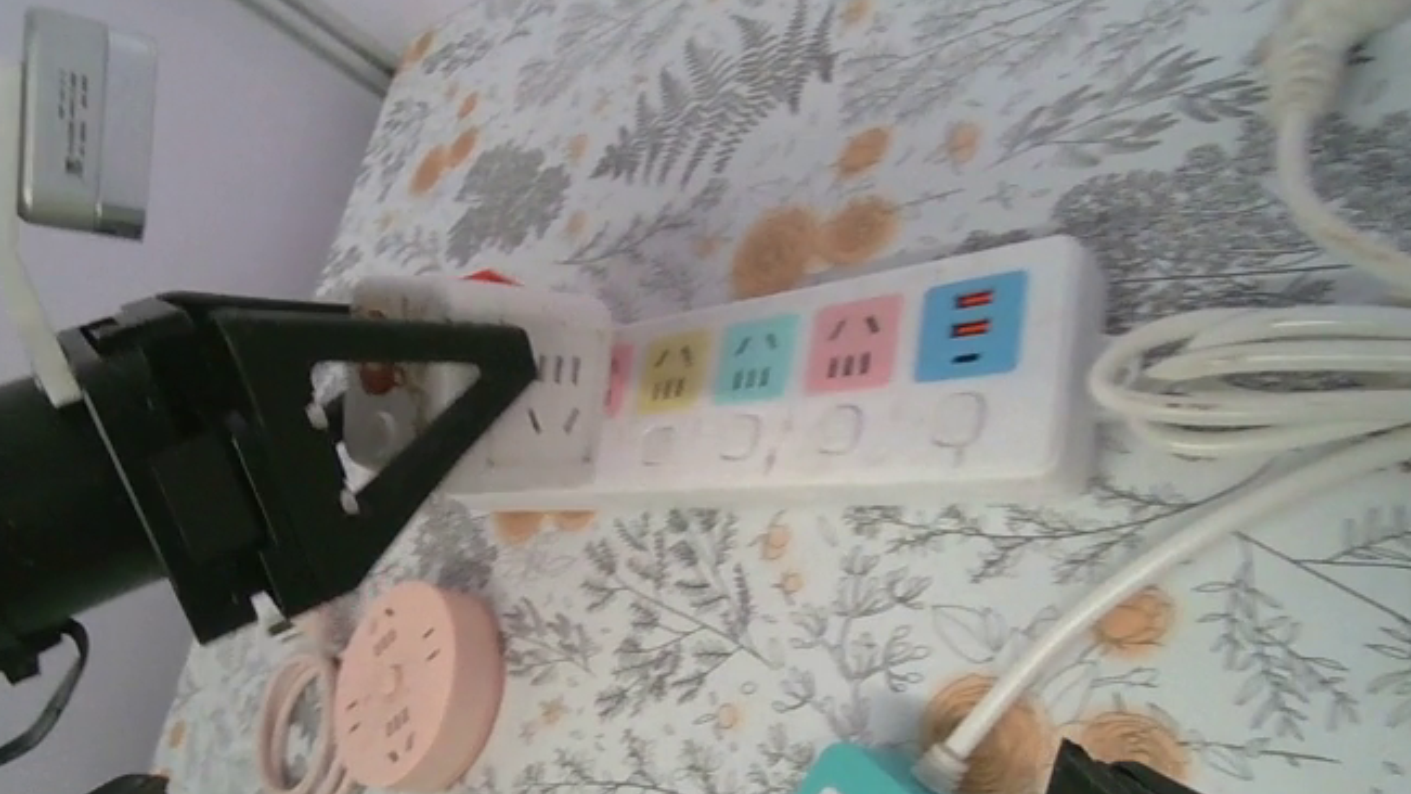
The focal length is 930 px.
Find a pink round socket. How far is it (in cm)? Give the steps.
Position in the image: (417, 701)
Edge pixels: (394, 787), (443, 591)
Size in pixels = √((443 − 394)² + (787 − 591)²) = 202 px
Real size ≈ 9.2 cm
Depth = focal length × real size ÷ size in pixels = 930 × 9.2 ÷ 202 = 42.4 cm
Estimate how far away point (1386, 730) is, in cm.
21.5
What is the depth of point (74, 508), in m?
0.203
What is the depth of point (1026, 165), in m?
0.329
